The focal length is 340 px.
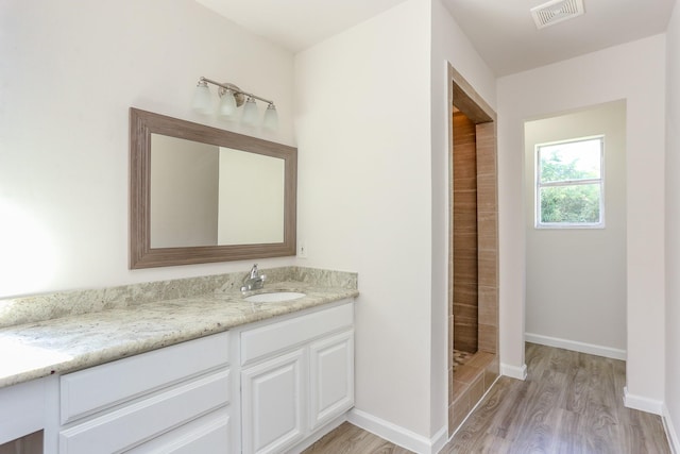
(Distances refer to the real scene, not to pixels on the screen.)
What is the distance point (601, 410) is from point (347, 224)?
2115 millimetres

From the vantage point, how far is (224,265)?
209 cm

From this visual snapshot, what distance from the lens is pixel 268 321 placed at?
5.34 feet

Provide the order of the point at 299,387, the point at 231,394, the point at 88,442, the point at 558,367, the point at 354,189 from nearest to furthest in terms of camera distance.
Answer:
the point at 88,442 → the point at 231,394 → the point at 299,387 → the point at 354,189 → the point at 558,367

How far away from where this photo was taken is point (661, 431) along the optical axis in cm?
209

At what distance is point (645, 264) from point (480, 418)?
59.3 inches

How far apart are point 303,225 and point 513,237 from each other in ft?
5.66

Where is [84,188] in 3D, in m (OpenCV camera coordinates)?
(-1.14, -0.17, 1.54)

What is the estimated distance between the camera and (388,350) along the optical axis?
201 centimetres

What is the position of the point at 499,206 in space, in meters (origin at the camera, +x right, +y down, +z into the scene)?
(1.34, -0.17, 2.89)

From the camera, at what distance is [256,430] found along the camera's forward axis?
1.58m

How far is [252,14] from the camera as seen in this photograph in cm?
204

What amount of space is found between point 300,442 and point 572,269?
309 cm

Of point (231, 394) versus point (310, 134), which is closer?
point (231, 394)

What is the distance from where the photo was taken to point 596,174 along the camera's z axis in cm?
338

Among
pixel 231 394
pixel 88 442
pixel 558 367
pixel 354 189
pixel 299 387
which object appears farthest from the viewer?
pixel 558 367

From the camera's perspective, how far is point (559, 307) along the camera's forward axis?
139 inches

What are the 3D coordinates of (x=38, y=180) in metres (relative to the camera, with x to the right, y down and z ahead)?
(-1.24, -0.19, 1.42)

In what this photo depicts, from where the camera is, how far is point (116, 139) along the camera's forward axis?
1639mm

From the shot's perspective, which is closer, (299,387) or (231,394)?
(231,394)

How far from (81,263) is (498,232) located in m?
2.81

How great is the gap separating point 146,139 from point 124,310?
83 centimetres
